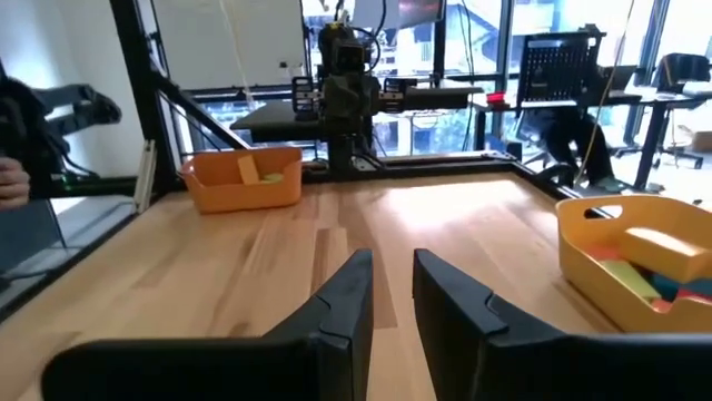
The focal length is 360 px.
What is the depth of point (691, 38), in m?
3.21
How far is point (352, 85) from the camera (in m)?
0.55
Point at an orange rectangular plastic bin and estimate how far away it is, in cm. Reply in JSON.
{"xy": [220, 194], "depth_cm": 59.8}
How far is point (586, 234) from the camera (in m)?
0.41
